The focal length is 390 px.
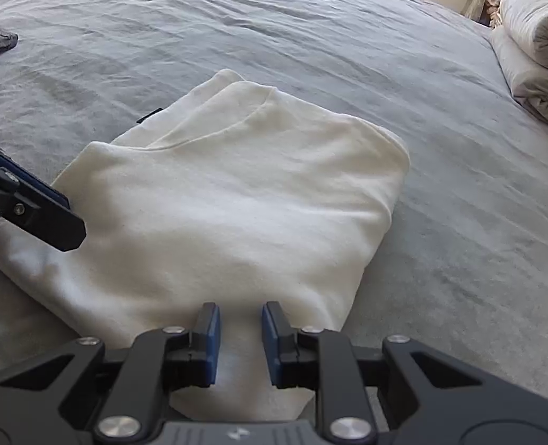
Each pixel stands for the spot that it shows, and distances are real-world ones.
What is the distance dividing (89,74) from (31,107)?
0.076 meters

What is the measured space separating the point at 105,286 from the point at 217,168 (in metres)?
0.100

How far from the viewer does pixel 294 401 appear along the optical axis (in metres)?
0.143

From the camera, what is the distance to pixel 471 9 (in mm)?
1863

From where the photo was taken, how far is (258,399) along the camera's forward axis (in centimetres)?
13.7

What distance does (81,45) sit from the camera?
0.374m

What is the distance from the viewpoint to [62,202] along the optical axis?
7.12 inches

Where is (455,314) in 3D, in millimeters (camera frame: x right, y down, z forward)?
(117, 58, 230)

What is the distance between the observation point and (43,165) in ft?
0.775

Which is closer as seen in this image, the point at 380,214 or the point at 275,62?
the point at 380,214

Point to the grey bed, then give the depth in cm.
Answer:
(232, 25), 51.1 cm

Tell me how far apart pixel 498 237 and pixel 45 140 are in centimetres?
37.7

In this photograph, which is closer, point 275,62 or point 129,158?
point 129,158

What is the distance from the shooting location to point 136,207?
19.7 cm

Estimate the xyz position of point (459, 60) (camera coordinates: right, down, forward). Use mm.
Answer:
(380, -322, 686)

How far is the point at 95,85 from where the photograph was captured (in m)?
0.321

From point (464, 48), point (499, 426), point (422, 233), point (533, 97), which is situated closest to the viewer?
point (499, 426)

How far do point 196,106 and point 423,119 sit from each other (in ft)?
0.898
